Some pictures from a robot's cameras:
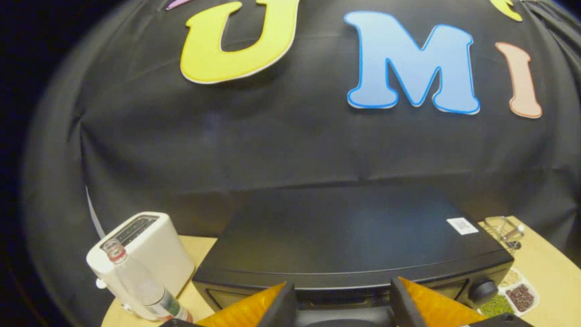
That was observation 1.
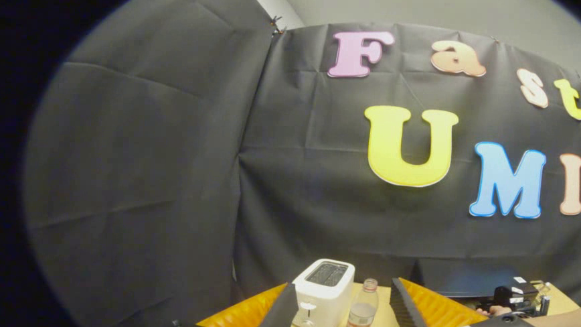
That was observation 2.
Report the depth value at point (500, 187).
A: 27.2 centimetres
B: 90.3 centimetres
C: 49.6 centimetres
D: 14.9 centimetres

C

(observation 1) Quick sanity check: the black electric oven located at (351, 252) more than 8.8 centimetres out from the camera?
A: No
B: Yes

B

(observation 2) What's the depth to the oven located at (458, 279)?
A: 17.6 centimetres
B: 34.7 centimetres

B

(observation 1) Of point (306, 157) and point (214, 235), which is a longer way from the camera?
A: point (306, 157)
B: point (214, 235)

B

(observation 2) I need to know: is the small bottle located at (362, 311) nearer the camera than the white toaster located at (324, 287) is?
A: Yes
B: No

A

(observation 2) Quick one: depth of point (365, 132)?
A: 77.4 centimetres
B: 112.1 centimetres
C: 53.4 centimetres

A

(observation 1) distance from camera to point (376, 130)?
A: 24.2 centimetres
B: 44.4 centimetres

B

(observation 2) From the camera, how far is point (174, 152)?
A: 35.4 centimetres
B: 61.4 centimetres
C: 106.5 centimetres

B

